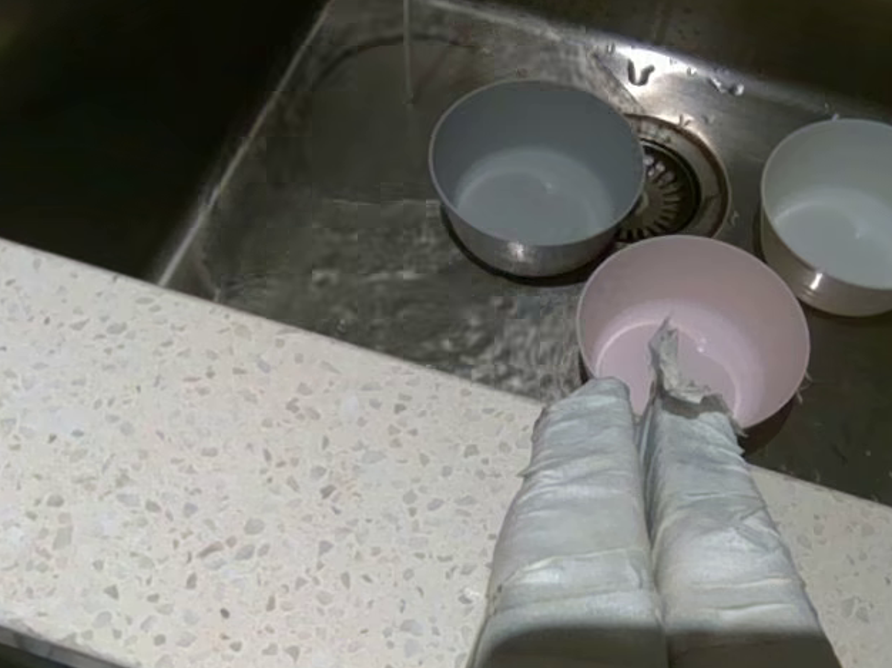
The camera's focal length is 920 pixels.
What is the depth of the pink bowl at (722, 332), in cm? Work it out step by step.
Physical span ≈ 12.9 cm
Edges: (577, 311), (808, 345)
Apparent span = √((808 - 577)² + (345 - 311)²) = 233 px
Depth = focal length × physical span / apparent span = 920 × 12.9 / 233 = 50.9 cm
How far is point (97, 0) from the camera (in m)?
0.43
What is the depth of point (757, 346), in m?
0.52
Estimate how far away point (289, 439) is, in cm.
23.7
